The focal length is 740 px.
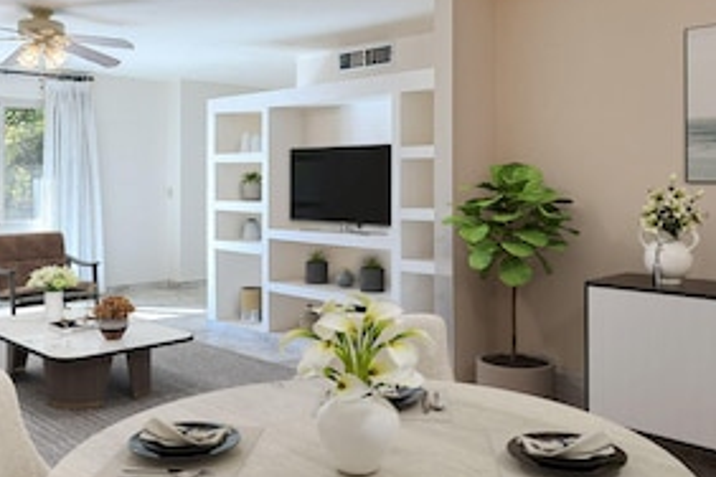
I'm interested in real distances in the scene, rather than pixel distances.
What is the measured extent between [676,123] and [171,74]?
19.9 feet

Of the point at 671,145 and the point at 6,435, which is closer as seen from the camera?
the point at 6,435

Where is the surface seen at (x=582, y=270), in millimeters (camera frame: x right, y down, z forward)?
(1243, 161, 4151)

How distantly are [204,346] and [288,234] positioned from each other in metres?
1.08

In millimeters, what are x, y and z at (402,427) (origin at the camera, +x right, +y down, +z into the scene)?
(103, 439, 1786)

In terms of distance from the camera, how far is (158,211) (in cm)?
878

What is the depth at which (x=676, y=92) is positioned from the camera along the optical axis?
3705 mm

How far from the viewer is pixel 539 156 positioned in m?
4.26

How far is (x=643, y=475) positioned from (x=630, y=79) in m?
2.83

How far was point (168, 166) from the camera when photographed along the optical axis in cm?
881

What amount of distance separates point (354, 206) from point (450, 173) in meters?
1.38

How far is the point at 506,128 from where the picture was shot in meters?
4.40

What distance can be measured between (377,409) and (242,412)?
527 millimetres

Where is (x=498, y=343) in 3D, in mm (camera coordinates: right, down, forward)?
(836, 612, 4488)

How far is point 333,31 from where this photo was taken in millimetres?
5878

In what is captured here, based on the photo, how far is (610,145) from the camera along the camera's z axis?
397 cm

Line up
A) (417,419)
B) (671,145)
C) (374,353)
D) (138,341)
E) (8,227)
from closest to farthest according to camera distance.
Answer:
(374,353)
(417,419)
(671,145)
(138,341)
(8,227)

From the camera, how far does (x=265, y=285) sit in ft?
19.7

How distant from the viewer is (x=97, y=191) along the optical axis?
7914 mm

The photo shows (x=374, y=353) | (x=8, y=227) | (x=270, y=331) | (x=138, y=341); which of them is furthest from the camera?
(x=8, y=227)

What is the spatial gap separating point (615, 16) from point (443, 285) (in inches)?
68.8

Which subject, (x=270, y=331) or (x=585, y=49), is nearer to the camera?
(x=585, y=49)

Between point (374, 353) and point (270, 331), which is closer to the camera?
point (374, 353)
